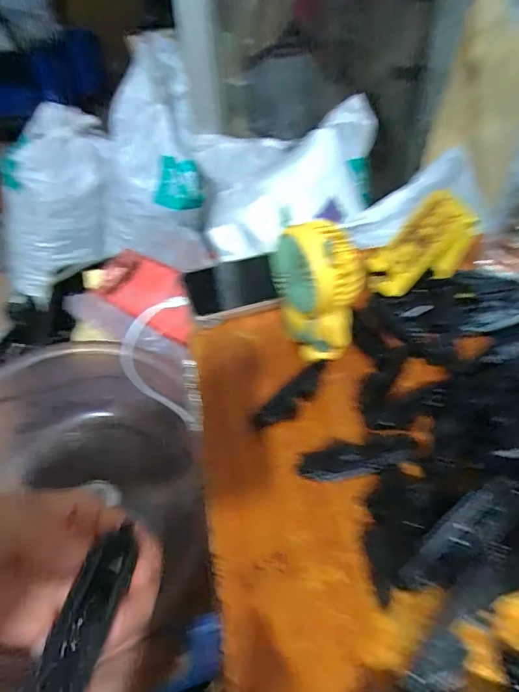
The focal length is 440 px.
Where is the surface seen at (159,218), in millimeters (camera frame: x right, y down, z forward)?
(-240, -305, 1039)

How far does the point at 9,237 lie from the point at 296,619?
122.6 cm

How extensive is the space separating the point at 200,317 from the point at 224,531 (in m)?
0.191

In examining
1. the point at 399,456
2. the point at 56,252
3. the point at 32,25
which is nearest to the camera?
the point at 399,456

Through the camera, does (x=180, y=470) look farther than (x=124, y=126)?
No

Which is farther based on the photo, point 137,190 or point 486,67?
point 137,190

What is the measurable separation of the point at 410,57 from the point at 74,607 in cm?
177.8

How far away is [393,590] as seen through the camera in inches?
9.00

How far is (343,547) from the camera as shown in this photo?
0.811ft

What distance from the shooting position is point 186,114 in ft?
3.617

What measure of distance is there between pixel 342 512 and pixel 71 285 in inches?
36.66

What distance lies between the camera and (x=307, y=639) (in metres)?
0.216

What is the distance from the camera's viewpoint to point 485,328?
34.4cm

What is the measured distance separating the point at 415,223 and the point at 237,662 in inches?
13.99

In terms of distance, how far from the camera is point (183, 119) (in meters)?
1.116

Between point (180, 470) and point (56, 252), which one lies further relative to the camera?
point (56, 252)

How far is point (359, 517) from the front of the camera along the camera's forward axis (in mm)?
260

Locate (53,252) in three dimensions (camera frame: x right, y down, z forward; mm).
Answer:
(-534, -242, 1131)

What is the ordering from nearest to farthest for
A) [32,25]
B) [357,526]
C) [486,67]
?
1. [357,526]
2. [486,67]
3. [32,25]

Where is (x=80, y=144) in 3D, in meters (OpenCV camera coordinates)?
(-0.467, -0.526, 1.136)

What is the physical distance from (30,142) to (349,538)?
130.6 centimetres

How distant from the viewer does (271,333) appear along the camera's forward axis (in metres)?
0.383

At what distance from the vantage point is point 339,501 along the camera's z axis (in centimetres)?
26.7
